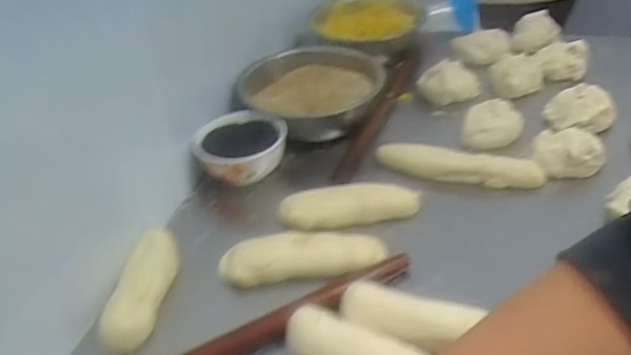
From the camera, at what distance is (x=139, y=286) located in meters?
0.570

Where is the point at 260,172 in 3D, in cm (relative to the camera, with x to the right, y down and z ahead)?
(-6.7, -0.7, 70.9)

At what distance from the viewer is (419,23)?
3.327ft

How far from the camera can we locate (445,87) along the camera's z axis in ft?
2.819

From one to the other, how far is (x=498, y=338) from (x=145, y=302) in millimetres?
383

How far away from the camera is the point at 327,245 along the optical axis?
23.61 inches

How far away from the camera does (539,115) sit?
0.788 metres

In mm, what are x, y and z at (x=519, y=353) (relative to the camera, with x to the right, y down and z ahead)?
(102, 88, 287)

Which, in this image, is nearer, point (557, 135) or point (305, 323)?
point (305, 323)

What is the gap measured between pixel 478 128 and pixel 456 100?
12.9cm

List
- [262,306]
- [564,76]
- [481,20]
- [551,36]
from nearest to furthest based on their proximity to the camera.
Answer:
[262,306], [564,76], [551,36], [481,20]

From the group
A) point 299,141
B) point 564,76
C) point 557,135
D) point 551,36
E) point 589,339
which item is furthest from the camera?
point 551,36

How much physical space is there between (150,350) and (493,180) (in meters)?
0.425

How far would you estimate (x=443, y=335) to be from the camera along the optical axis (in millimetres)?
490

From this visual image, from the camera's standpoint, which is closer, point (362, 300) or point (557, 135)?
point (362, 300)

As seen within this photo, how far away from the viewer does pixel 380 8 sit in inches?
43.02

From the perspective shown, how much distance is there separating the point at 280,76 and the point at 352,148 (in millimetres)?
229

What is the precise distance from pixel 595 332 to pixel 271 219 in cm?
42.5

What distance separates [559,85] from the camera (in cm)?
89.6

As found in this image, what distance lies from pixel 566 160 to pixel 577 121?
108 mm

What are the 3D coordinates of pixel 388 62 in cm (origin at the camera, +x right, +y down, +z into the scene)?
(12.0, -18.9, 93.9)

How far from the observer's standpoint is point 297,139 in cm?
78.9

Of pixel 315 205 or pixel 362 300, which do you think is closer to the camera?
pixel 362 300
